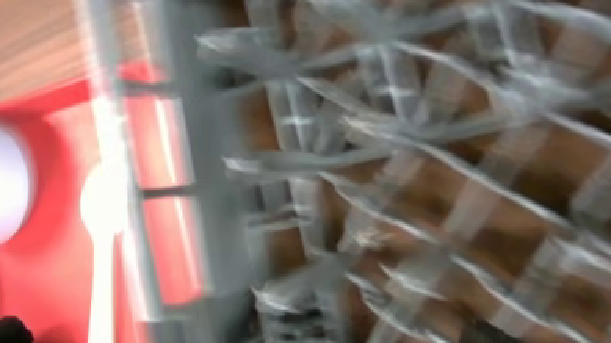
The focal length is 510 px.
How far is the spot at (72, 229) to the spot at (176, 35), in inches?
Answer: 7.0 in
What distance separates the spot at (36, 259) from the camera, in inches?
Answer: 14.6 in
Say the depth of the spot at (110, 315). Answer in inches.
Answer: 13.3 in
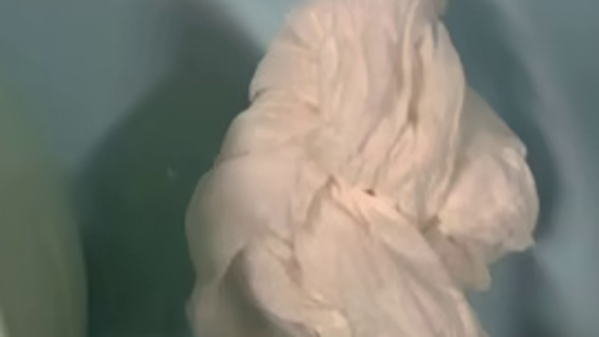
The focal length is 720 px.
How far is the spot at (238, 227) to the spot at (377, 186), in inches?
Answer: 0.7 in
What distance separates the spot at (71, 95) from the camera, in inches?
Answer: 4.1 in
Say the depth of the spot at (377, 186). Answer in inches.
Answer: 3.4 in
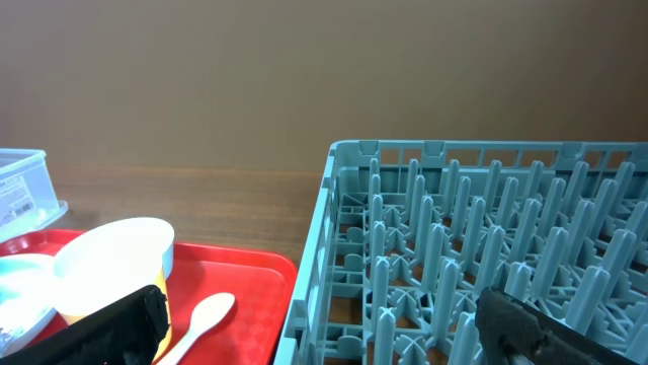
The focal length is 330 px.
How far is the spot at (153, 188) to the spot at (513, 197), in inches?
Answer: 23.0 in
What distance separates the spot at (312, 274) from the camera, in inches?
Answer: 9.4 in
Say the depth of the spot at (153, 188). Answer in inches.
Answer: 23.9 in
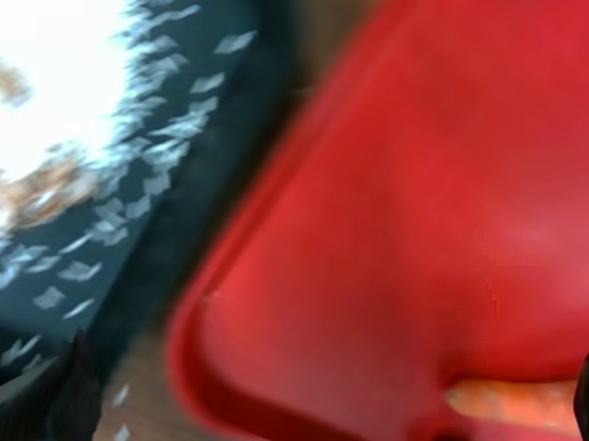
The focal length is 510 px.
How far is the spot at (163, 141) to the spot at (340, 250), in inches?
Answer: 3.4 in
What distance separates the spot at (340, 250) from the camera, in inches?
Answer: 8.8 in
Say the depth of the spot at (69, 324). Answer in inches.
Answer: 8.0 in
